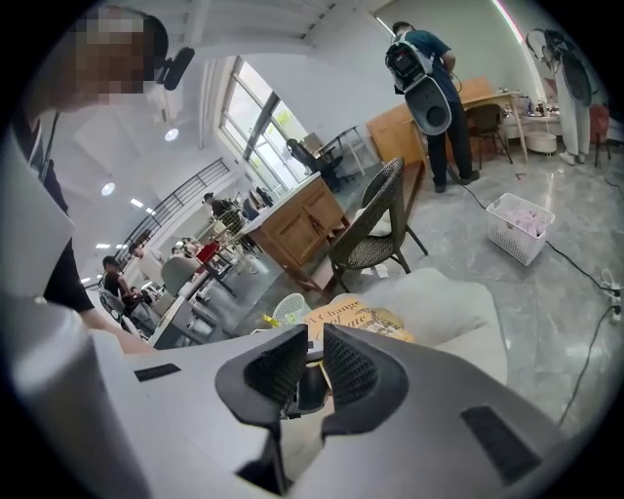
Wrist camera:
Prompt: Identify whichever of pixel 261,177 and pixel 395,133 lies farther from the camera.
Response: pixel 261,177

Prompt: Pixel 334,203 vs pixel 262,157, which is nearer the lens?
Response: pixel 334,203

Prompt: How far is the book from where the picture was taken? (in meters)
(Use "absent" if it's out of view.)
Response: 0.33m

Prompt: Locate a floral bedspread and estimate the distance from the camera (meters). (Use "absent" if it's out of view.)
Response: absent

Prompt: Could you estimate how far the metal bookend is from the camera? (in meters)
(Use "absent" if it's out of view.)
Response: absent

